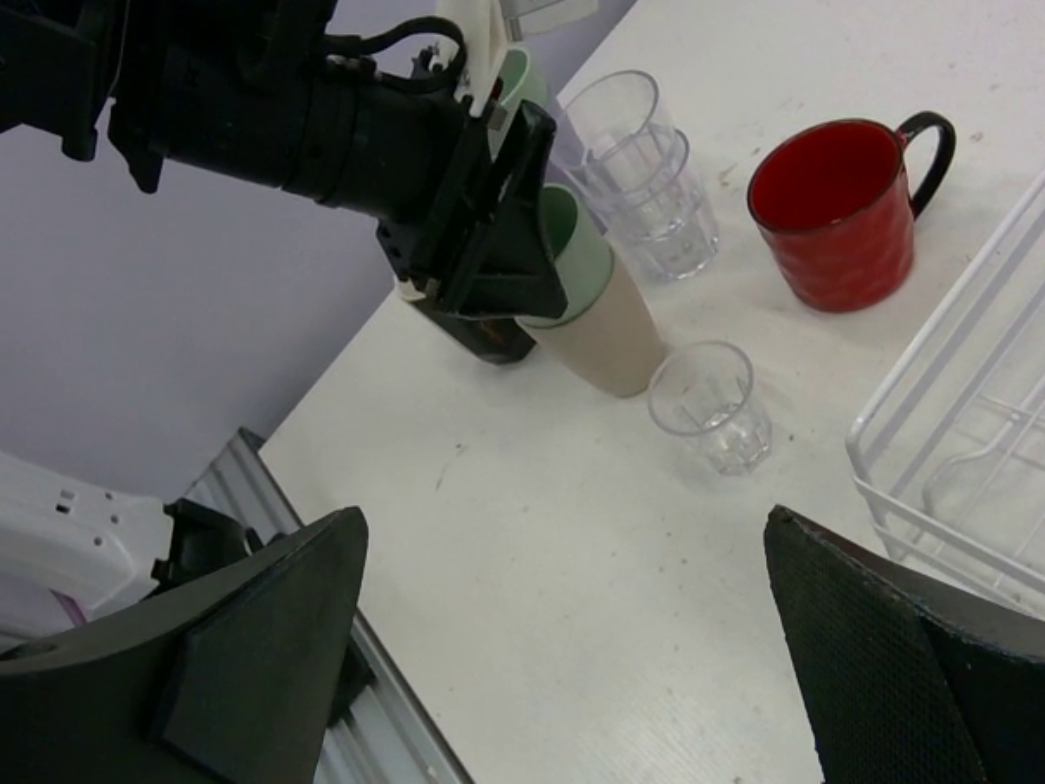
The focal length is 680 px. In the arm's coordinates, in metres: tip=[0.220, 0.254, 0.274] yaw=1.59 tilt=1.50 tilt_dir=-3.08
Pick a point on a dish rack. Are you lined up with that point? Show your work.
Dish rack: at (978, 445)
Spot straight below the gripper: (833, 725)
Gap right in the picture ≈ 0.105 m
Gap up in the picture ≈ 0.128 m
Picture right, in the arm's axes = (cos(yaw), sin(yaw)) = (cos(1.59), sin(1.59)) = (-0.019, 1.000)
Picture up, in the arm's axes = (-sin(yaw), cos(yaw)) = (-1.000, -0.019)
Move = gap right × picture right + gap up × picture up = 0.105 × (-0.019, 1.000) + 0.128 × (-1.000, -0.019) = (-0.130, 0.103) m
New position = tip + move = (0.220, 0.254) + (-0.130, 0.103) = (0.090, 0.357) m
Length of the move = √((-0.130)² + 0.103²) = 0.166 m
Lined up (within 0.02 m)? 0.166 ≥ 0.02, so no
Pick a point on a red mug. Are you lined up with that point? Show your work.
Red mug: at (855, 180)
Spot straight below the gripper: (833, 725)
Gap right in the picture ≈ 0.094 m
Gap up in the picture ≈ 0.303 m
Picture right, in the arm's axes = (cos(yaw), sin(yaw)) = (cos(1.59), sin(1.59)) = (-0.019, 1.000)
Picture up, in the arm's axes = (-sin(yaw), cos(yaw)) = (-1.000, -0.019)
Move = gap right × picture right + gap up × picture up = 0.094 × (-0.019, 1.000) + 0.303 × (-1.000, -0.019) = (-0.305, 0.088) m
New position = tip + move = (0.220, 0.254) + (-0.305, 0.088) = (-0.085, 0.342) m
Length of the move = √((-0.305)² + 0.088²) = 0.317 m
Lined up (within 0.02 m)? 0.317 ≥ 0.02, so no
